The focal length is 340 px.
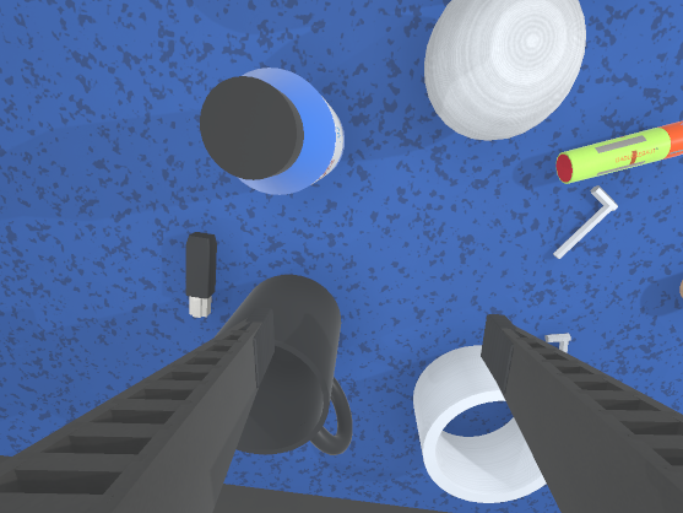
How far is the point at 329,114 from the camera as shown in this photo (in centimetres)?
13.4

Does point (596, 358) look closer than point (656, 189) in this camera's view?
No

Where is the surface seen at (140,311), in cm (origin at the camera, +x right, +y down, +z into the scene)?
(-14.1, 3.9, 24.9)

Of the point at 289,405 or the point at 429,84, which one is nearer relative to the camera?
the point at 429,84

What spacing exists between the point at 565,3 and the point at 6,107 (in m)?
0.294

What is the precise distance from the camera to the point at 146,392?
83 millimetres

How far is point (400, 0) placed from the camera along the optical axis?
0.181 meters

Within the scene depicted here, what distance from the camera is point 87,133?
215 mm

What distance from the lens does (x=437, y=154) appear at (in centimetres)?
20.3

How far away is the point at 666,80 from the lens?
18.1 centimetres

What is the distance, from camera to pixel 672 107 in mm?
185

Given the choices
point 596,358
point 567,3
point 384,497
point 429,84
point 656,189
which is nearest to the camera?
point 567,3

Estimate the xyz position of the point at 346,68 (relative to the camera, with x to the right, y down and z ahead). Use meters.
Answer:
(0.003, -0.106, 0.193)

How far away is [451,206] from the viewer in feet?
0.692

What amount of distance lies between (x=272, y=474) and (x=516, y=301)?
9.56 inches

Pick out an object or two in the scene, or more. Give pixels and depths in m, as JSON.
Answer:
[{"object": "hex key", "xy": [591, 222], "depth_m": 0.203}, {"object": "plug", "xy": [200, 273], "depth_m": 0.223}, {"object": "bottle", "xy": [271, 130], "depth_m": 0.107}, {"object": "battery", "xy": [625, 152], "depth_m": 0.177}, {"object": "ball", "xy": [504, 53], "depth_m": 0.127}, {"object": "mug", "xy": [291, 379], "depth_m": 0.229}]

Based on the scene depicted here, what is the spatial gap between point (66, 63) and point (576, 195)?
30.9 centimetres

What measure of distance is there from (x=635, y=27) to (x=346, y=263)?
207mm
